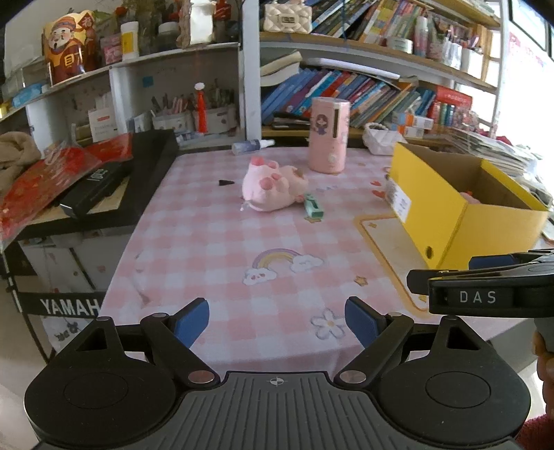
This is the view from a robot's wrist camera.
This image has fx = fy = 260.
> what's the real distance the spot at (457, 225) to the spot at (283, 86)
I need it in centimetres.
64.4 cm
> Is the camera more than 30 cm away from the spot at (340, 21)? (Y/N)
Y
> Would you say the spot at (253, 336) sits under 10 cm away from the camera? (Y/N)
N
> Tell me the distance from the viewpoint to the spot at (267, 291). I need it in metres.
0.300 m
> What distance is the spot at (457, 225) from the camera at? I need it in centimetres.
26.2 cm
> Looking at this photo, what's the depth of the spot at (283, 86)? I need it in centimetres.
68.2 cm
